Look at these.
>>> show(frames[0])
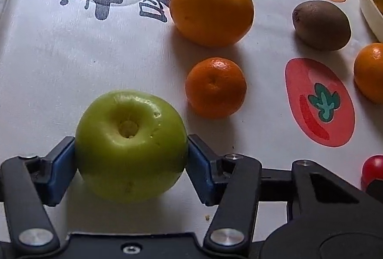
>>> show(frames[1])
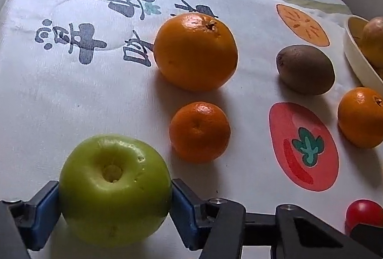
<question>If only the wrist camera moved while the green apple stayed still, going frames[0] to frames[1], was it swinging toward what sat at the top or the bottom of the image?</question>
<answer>the top</answer>
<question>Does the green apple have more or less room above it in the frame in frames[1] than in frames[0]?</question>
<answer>more</answer>
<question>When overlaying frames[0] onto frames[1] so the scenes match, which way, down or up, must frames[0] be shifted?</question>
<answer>down</answer>
